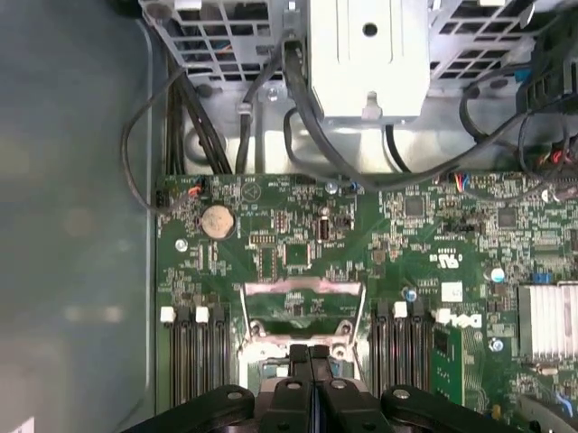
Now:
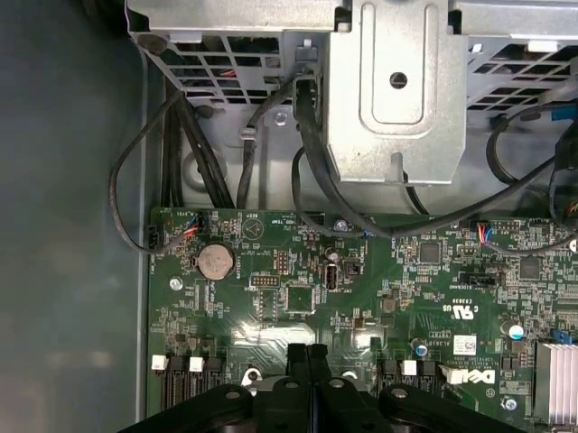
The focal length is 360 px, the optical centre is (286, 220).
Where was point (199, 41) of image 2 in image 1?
[199, 7]
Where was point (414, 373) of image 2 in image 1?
[405, 314]
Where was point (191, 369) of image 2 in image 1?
[198, 320]
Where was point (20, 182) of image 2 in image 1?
[50, 119]
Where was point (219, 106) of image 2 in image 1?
[216, 85]
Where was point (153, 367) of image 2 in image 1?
[162, 319]
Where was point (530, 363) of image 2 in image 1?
[513, 306]
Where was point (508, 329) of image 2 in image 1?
[490, 273]
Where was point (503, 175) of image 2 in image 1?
[475, 131]
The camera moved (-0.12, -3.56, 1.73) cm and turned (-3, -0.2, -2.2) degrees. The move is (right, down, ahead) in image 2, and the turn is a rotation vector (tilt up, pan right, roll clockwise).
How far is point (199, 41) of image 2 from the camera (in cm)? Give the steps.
In image 1: (199, 7)
Lens distortion: small
Without the rotation = (199, 7) rotated by (3, 0.2, 2.2) degrees = (206, -22)
Parallax in y = -22 - 41 = -63 px
Pixels from centre = -22 - 220 = -242 px
Depth = (focal length * move down - pixels from centre * move ahead) / parallax = (360 * (-3.56) - (-242) * 1.73) / (-63) = (-1281.6 - (-418.66)) / (-63) = -862.94 / (-63) = 13.7 cm
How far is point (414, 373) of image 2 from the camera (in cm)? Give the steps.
In image 1: (405, 314)
Lens distortion: small
Without the rotation = (405, 314) rotated by (3, 0.2, 2.2) degrees = (402, 299)
Parallax in y = 299 - 373 = -74 px
Pixels from centre = 299 - 220 = 79 px
Depth = (focal length * move down - pixels from centre * move ahead) / parallax = (360 * (-3.56) - 79 * 1.73) / (-74) = (-1281.6 - 136.67) / (-74) = -1418.27 / (-74) = 19.2 cm
